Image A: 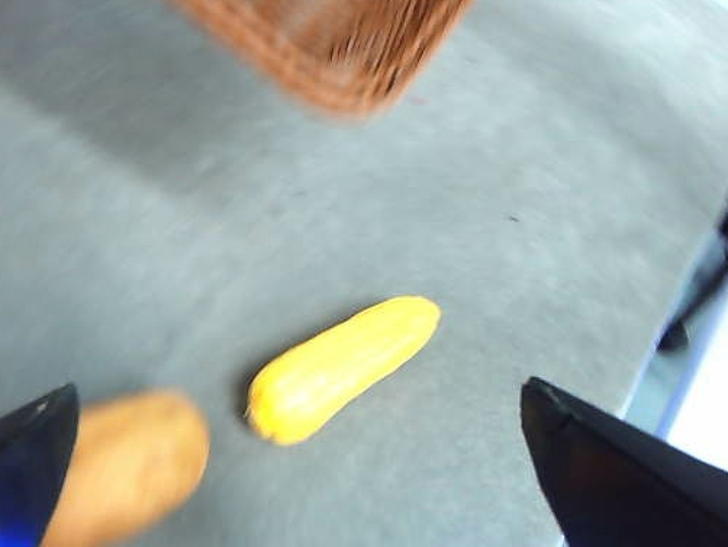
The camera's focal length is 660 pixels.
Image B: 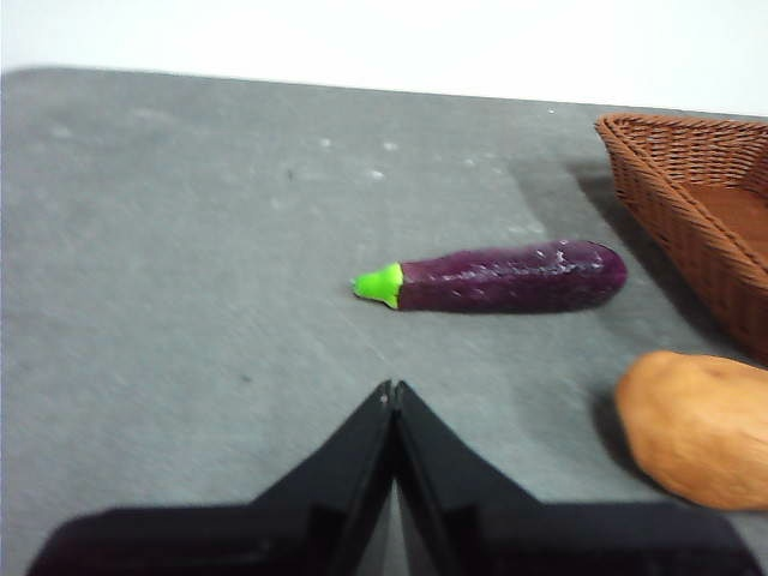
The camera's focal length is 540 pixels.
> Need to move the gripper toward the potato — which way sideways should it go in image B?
right
